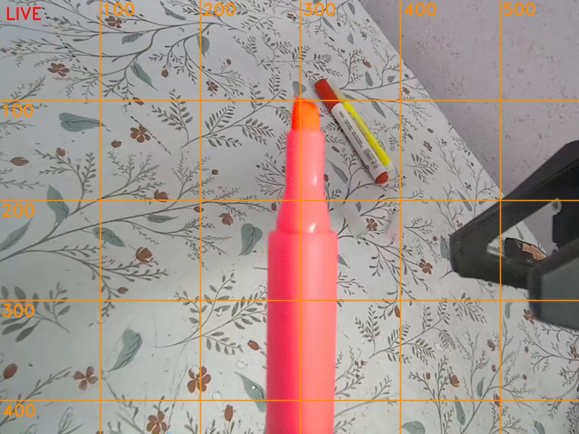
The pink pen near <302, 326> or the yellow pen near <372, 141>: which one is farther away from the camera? the yellow pen
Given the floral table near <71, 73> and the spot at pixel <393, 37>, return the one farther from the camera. the spot at pixel <393, 37>
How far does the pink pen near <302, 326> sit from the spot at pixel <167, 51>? approximately 16.1 in
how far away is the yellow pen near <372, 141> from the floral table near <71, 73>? approximately 12.4 in
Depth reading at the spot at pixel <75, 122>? approximately 13.2 in
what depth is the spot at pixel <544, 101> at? approximately 23.7 in
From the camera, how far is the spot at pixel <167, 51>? approximately 16.9 in
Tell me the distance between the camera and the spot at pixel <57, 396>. approximately 9.2 in
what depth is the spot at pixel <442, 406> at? approximately 13.9 in
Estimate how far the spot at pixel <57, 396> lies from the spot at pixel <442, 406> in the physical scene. approximately 12.0 in
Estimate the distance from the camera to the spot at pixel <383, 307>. approximately 15.1 in
